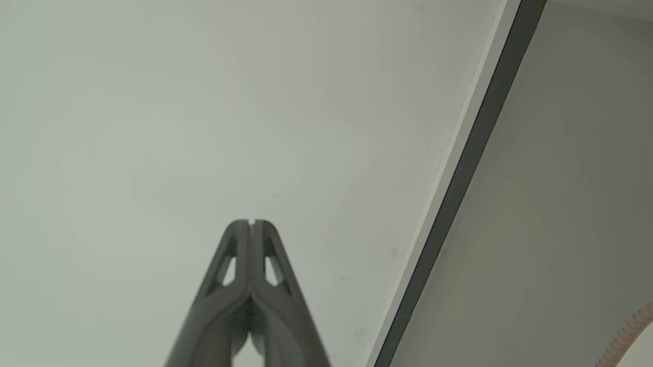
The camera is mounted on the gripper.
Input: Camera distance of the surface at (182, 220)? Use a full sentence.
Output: The surface at (182, 220) is at a depth of 28.9 in.
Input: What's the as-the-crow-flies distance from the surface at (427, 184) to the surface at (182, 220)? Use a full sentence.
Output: The Euclidean distance from the surface at (427, 184) to the surface at (182, 220) measures 18.5 in.
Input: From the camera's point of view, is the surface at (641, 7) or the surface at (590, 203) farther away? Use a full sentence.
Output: From the camera's viewpoint, the farther of the surface at (590, 203) and the surface at (641, 7) is the surface at (590, 203).
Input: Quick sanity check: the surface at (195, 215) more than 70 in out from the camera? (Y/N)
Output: N
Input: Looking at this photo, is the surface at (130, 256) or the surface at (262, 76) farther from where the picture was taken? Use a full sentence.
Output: Measured from the camera, the farther of the surface at (130, 256) and the surface at (262, 76) is the surface at (130, 256).
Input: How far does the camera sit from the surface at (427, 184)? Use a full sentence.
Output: The surface at (427, 184) appears at a camera distance of 31.9 in.
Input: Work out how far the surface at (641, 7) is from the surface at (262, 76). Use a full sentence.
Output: The real-world distance between the surface at (641, 7) and the surface at (262, 76) is approximately 18.8 in.
